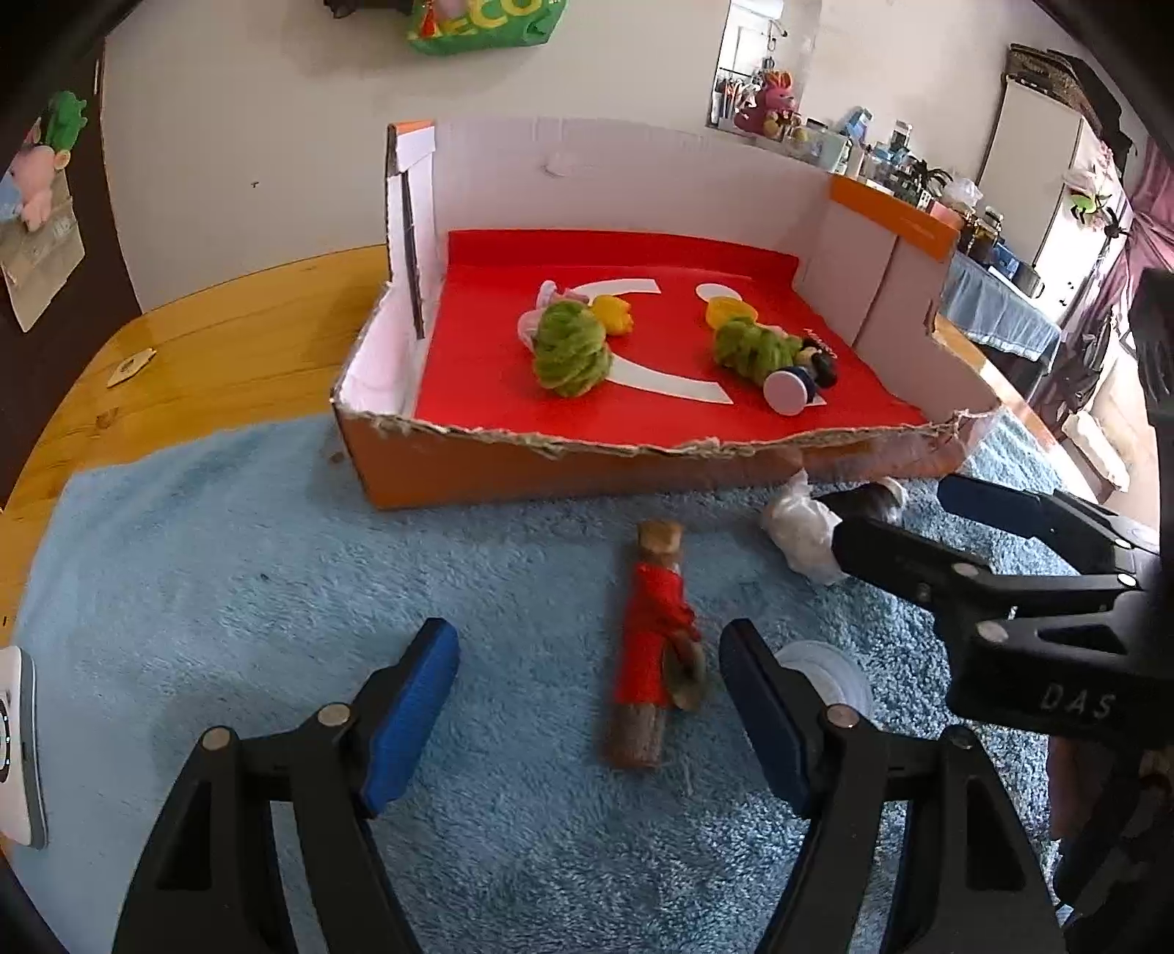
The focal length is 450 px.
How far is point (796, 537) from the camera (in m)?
0.135
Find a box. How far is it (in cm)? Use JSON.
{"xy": [519, 183], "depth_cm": 22.5}
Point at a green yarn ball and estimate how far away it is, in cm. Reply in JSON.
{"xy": [572, 356], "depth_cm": 16.3}
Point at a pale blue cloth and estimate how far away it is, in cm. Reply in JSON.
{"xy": [226, 577], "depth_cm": 11.8}
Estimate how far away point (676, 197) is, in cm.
24.5
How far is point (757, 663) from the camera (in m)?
0.092
